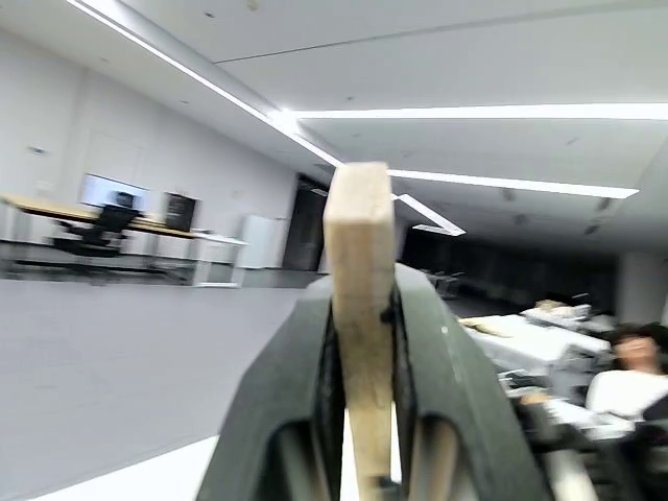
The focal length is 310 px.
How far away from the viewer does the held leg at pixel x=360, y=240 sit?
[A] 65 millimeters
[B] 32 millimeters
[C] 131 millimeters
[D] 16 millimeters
A

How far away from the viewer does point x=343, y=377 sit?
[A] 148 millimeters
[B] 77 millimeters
B

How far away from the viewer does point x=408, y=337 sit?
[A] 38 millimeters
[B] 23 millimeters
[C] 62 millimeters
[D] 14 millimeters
C

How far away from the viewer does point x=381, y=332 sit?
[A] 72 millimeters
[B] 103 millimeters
A

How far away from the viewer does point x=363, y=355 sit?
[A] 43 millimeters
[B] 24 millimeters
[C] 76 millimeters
C

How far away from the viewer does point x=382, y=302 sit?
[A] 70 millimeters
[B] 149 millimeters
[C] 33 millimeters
A

